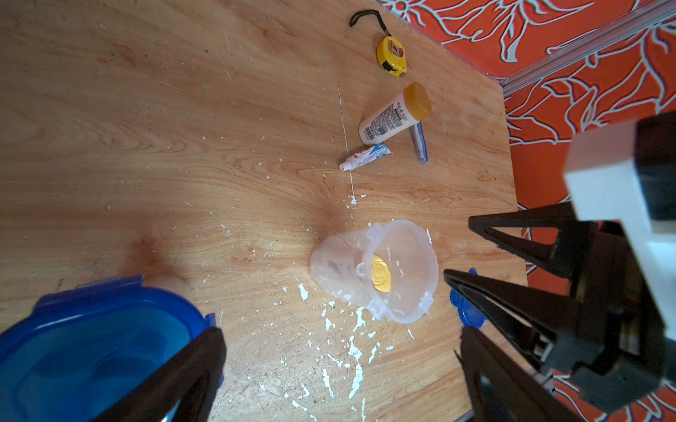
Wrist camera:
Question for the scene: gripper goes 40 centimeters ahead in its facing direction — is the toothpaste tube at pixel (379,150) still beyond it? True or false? False.
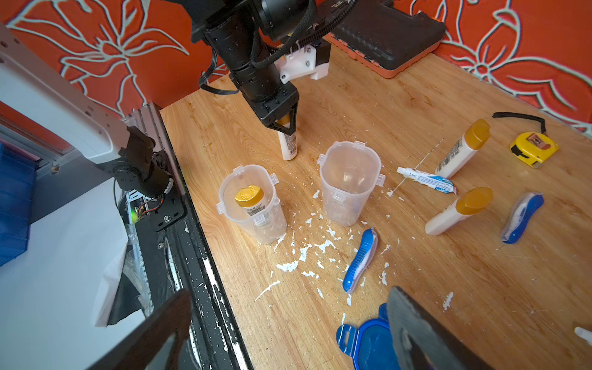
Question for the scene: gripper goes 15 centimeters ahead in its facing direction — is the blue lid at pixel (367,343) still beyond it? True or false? False.
